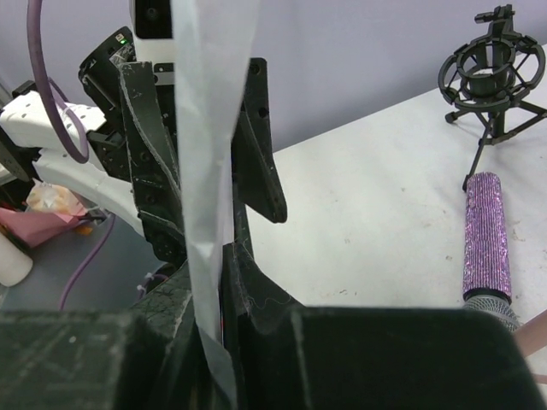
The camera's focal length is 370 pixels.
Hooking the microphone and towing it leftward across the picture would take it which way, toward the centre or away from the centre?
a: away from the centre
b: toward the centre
b
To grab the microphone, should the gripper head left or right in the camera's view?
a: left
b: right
b
